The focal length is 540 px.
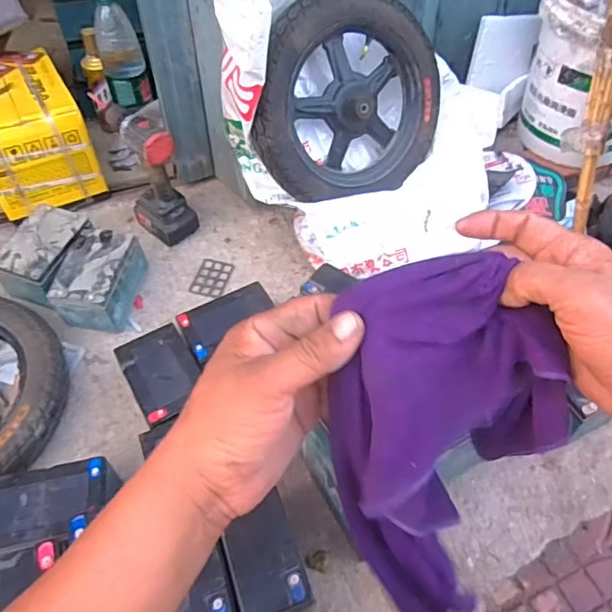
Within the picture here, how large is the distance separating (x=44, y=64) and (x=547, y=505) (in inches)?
49.16

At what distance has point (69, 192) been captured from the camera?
108.1cm

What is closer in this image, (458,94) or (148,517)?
(148,517)

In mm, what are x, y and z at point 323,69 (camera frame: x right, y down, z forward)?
(31, -410, 916)

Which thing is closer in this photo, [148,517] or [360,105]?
[148,517]

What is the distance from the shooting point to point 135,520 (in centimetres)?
28.1

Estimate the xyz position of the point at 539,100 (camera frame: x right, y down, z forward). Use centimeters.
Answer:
(51.3, -45.1, 113.6)

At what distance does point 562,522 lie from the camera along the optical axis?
0.800 meters

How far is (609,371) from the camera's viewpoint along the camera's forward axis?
29.8 centimetres

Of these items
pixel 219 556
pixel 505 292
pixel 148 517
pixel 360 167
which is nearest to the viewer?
pixel 148 517

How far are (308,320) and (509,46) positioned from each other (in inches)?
44.80

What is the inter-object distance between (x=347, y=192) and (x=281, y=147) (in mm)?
148

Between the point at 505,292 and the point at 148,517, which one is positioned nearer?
the point at 148,517

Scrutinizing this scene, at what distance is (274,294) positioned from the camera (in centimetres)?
103.7

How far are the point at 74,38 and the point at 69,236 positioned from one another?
1.849 feet

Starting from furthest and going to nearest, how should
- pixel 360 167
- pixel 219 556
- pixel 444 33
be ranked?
1. pixel 444 33
2. pixel 360 167
3. pixel 219 556

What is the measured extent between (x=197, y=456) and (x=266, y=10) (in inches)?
23.56

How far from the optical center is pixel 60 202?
108.6 cm

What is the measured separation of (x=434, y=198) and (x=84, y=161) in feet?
2.207

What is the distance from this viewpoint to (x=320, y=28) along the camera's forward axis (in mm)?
807

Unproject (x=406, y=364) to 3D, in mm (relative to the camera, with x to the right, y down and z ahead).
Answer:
(59, 34, 310)

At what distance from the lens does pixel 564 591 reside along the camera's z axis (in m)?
0.757

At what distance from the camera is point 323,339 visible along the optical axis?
0.295 m
